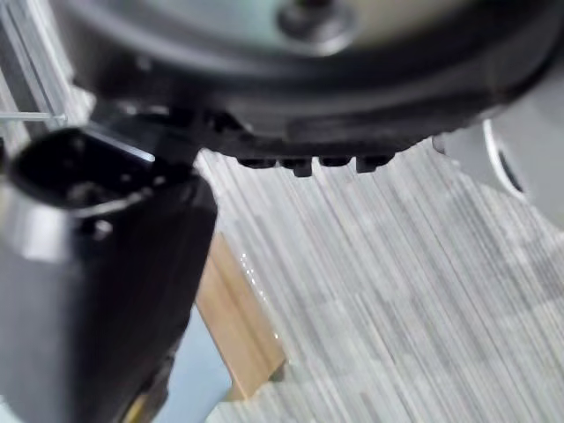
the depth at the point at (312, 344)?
I'd say 986 mm.
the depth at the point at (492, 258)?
I'd say 588 mm.
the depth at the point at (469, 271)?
I'd say 622 mm.
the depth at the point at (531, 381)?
I'd say 616 mm.
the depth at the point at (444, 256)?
I'd say 641 mm.
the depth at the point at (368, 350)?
I'd say 854 mm.
